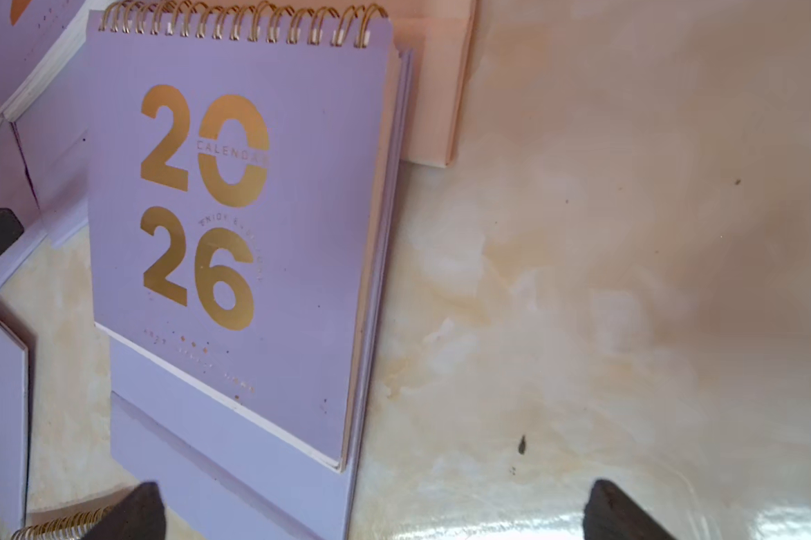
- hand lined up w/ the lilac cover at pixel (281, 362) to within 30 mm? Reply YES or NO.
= NO
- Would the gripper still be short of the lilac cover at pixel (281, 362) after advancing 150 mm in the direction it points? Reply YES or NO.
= NO
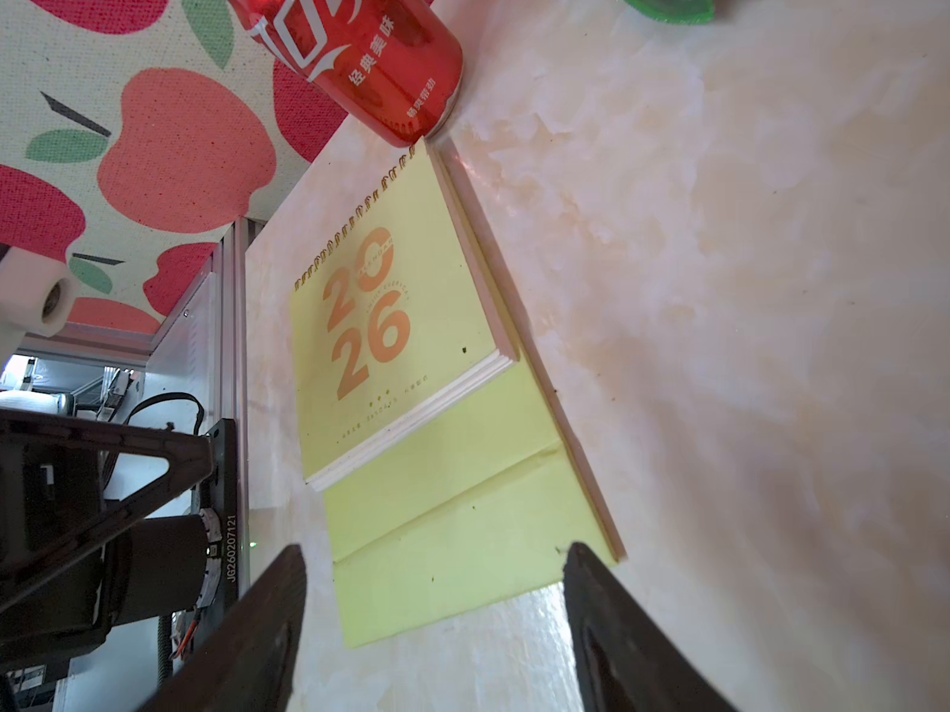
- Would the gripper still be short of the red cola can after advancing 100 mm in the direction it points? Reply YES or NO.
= YES
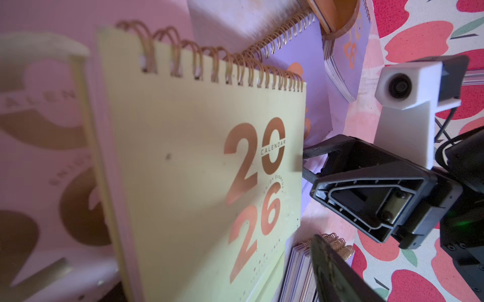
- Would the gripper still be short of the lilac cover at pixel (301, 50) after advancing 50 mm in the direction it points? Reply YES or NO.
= YES
